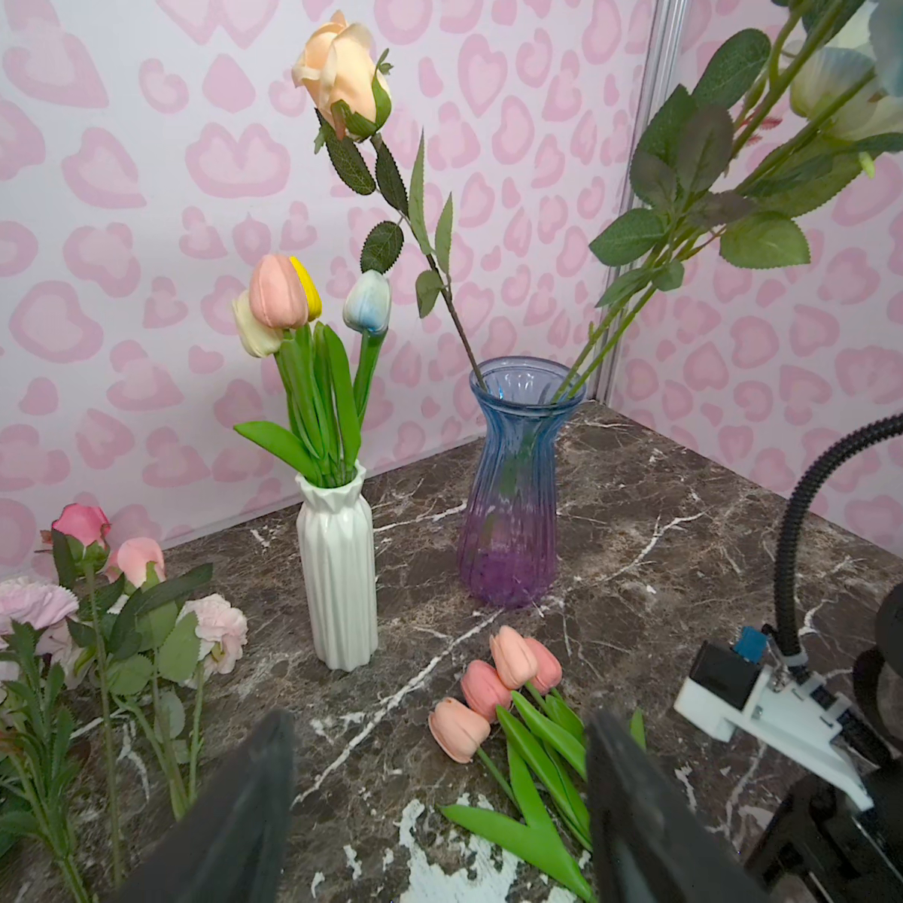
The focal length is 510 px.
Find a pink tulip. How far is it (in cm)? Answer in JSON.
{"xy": [457, 728], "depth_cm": 38.1}
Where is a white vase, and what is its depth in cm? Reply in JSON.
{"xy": [336, 524], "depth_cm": 38.2}
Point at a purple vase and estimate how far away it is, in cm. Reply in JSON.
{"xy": [507, 537], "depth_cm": 47.9}
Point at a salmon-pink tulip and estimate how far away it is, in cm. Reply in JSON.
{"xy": [517, 666], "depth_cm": 40.5}
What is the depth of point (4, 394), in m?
0.480
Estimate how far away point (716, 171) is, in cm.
23.4
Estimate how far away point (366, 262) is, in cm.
38.3
